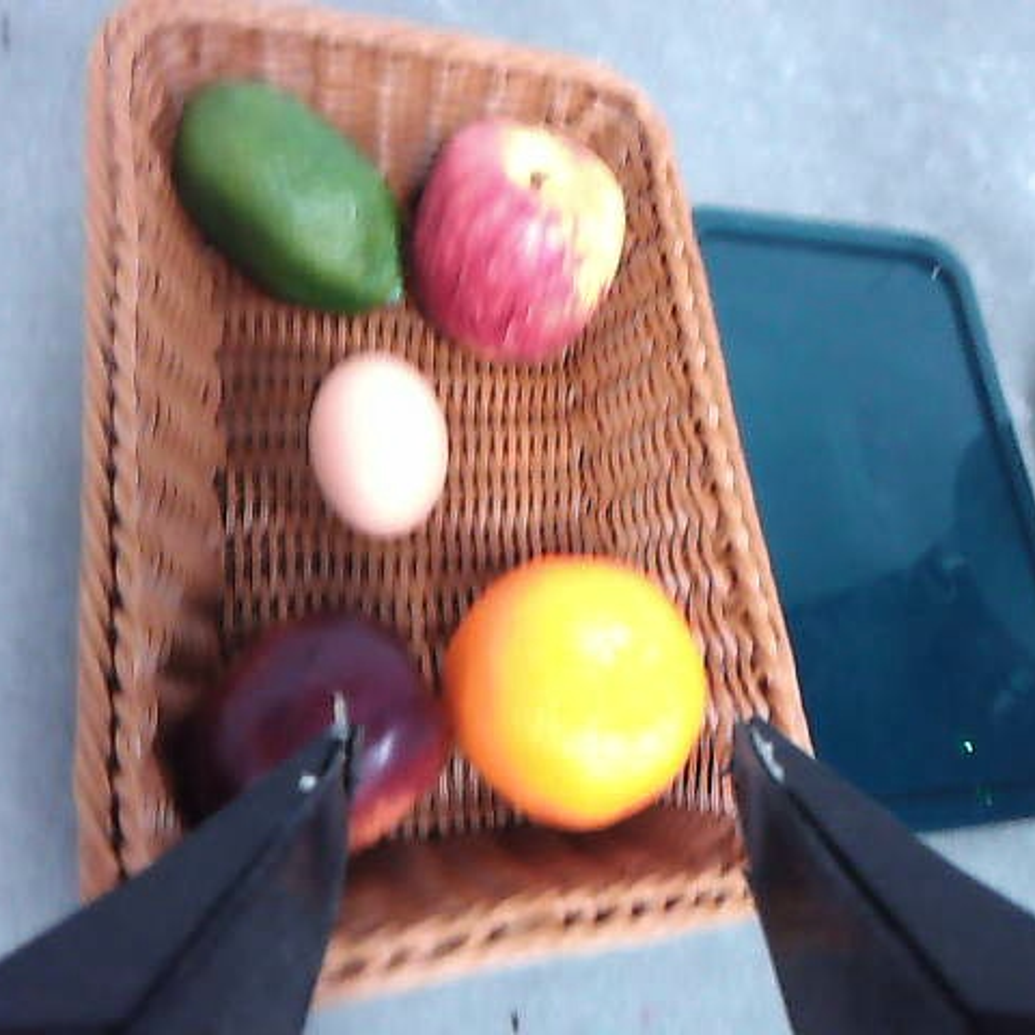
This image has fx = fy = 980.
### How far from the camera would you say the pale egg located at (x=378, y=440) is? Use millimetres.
The pale egg located at (x=378, y=440) sits about 298mm away.

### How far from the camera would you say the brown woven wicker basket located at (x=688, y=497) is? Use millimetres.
The brown woven wicker basket located at (x=688, y=497) sits about 329mm away.

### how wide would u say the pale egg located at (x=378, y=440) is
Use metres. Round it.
I'd say 0.04m.

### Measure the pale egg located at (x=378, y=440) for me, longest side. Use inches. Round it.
I'd put the pale egg located at (x=378, y=440) at 2in.

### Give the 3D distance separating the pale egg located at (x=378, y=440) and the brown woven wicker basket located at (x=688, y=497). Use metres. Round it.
0.10m

